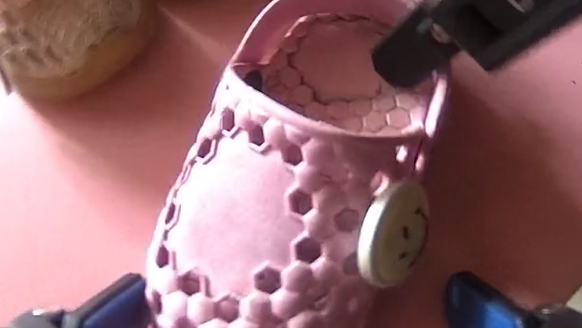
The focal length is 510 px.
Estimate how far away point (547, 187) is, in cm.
16.8
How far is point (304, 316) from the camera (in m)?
0.123
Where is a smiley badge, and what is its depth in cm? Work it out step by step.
Pixel: (395, 225)
Opposite edges: (388, 286), (399, 181)
Span in pixels = √((399 - 388)² + (286 - 181)²) = 106 px
Real span ≈ 2.7 cm
Distance = focal length × real span / span in pixels = 510 × 2.7 / 106 = 13.0 cm
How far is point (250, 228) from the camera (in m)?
0.130
